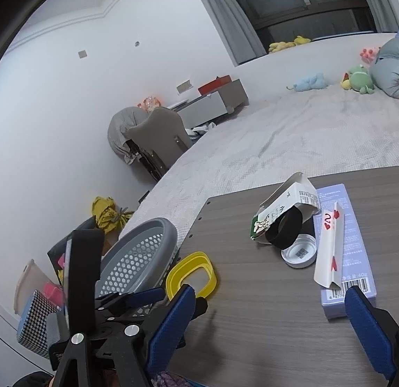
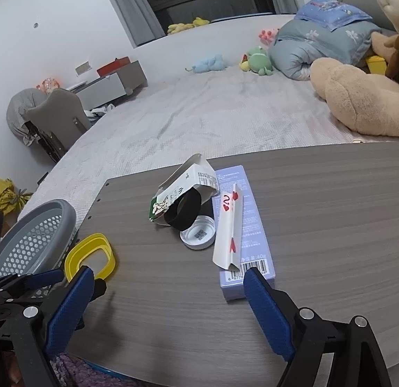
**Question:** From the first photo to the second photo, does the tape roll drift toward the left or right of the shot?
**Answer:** Left

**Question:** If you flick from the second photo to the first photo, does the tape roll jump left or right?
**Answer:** Right

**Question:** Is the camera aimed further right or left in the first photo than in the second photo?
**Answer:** Left

